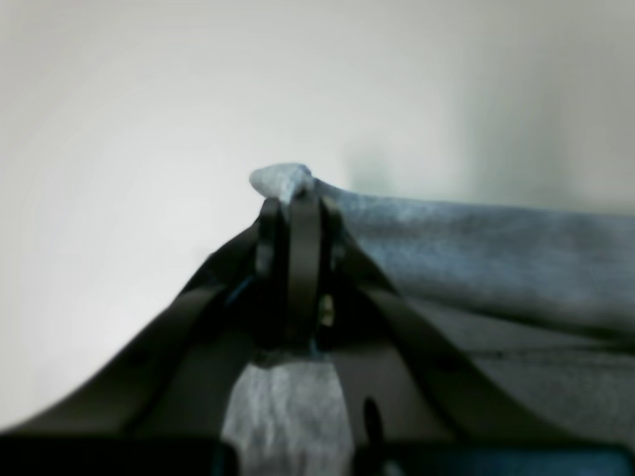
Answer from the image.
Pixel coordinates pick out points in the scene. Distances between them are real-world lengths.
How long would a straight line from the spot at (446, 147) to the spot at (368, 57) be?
0.072 m
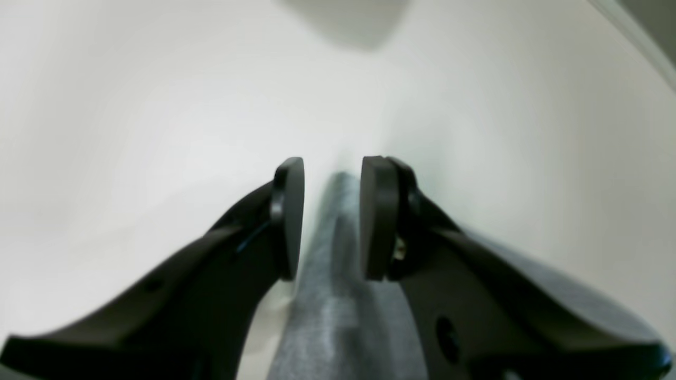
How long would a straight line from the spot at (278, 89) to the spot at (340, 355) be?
0.189 m
